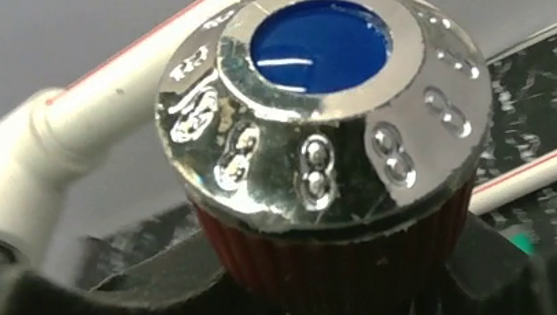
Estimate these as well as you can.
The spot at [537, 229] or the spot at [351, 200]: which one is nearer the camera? The spot at [351, 200].
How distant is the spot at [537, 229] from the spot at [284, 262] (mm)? 486 mm.
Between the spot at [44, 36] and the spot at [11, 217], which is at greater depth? The spot at [44, 36].
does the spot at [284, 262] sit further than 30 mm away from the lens Yep.
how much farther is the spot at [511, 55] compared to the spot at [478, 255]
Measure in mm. 561 mm.
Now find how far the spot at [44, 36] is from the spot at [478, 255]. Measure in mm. 761 mm.
